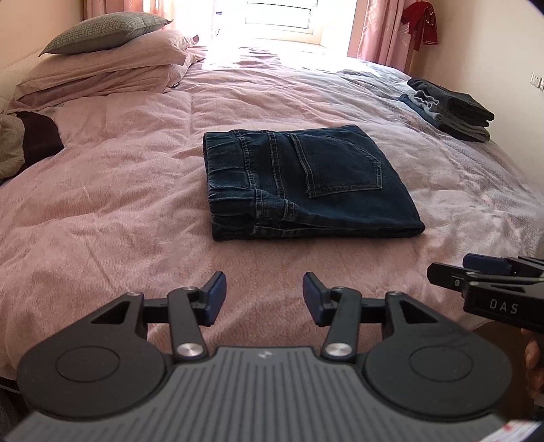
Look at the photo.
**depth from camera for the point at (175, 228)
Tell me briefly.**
Seen from the camera, the point at (175, 228) lies at a depth of 27.0 centimeters.

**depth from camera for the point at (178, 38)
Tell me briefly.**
Seen from the camera, the point at (178, 38) lies at a depth of 67.4 centimeters.

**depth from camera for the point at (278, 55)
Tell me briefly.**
Seen from the camera, the point at (278, 55) lies at a depth of 105.3 centimeters.

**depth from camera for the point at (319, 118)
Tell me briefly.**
Seen from the camera, the point at (319, 118) lies at a depth of 55.7 centimeters.

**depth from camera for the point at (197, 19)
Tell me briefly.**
Seen from the camera, the point at (197, 19) lies at a depth of 131.7 centimeters.

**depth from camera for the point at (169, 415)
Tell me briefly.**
Seen from the camera, the point at (169, 415) lies at a depth of 3.7 centimeters.

